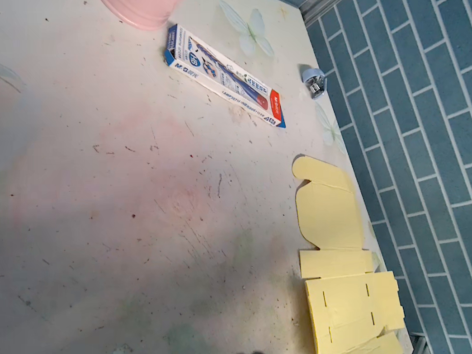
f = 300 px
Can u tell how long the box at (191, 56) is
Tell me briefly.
Looks like 19.4 centimeters.
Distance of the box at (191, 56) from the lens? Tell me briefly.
Depth: 36.0 centimeters.
